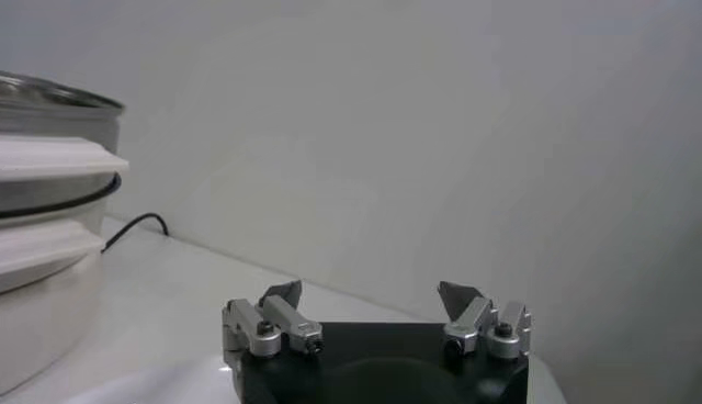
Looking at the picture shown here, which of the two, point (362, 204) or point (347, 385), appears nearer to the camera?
point (347, 385)

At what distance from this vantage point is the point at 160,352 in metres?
0.341

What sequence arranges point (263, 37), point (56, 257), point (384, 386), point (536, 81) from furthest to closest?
point (263, 37) > point (536, 81) > point (56, 257) > point (384, 386)

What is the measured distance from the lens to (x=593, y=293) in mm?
492

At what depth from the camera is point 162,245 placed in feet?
1.850

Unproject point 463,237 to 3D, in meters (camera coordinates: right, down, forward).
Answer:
(0.152, 0.044, 0.511)

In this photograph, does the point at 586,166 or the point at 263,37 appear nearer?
the point at 586,166

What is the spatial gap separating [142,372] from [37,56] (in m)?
0.632

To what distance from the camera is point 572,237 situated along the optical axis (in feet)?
1.586

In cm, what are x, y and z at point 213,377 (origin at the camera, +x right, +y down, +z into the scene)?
(-12.1, 14.5, 30.7)

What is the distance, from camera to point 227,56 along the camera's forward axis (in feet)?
1.824

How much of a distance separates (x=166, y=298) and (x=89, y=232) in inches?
7.63

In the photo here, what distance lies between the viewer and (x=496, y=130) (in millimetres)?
477

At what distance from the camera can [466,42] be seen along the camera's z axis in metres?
0.466

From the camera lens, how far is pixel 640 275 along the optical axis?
1.565 feet

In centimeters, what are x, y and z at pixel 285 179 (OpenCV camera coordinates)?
(-10.5, -4.1, 55.2)

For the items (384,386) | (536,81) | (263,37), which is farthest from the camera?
(263,37)

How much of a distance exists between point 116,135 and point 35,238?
11.2 cm

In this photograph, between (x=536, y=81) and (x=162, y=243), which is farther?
(x=162, y=243)

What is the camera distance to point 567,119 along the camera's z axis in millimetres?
458

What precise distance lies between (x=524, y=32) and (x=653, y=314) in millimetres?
408

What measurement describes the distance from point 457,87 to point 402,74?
7.6 cm

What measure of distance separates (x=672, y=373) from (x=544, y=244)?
0.816 feet
